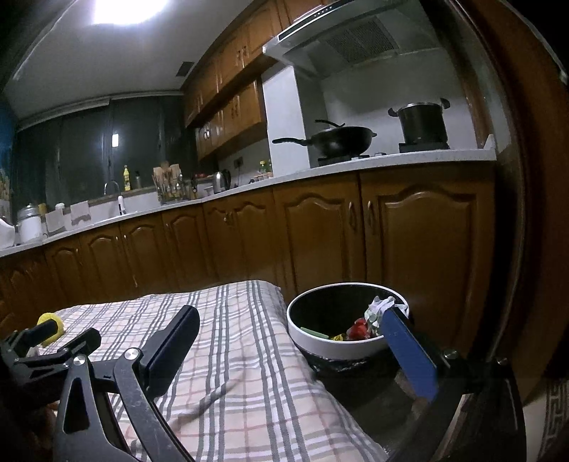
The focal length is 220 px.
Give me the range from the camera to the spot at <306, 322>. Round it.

0.38 metres.

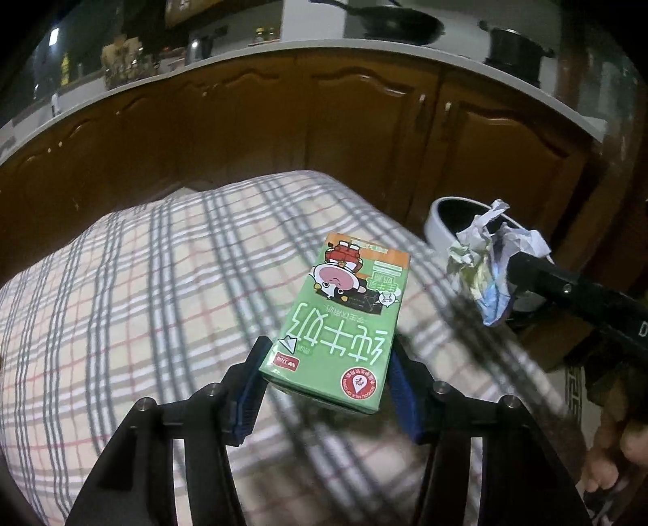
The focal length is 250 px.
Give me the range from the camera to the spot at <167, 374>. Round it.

0.14 metres.

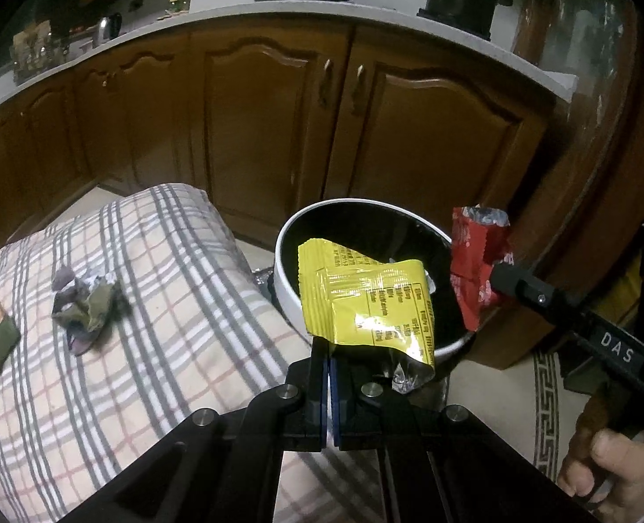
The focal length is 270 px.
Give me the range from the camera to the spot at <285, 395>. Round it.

0.07 metres.

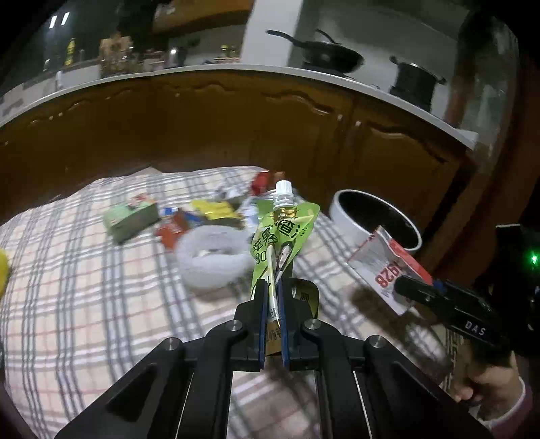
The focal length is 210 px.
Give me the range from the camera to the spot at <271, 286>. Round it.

0.11 metres.

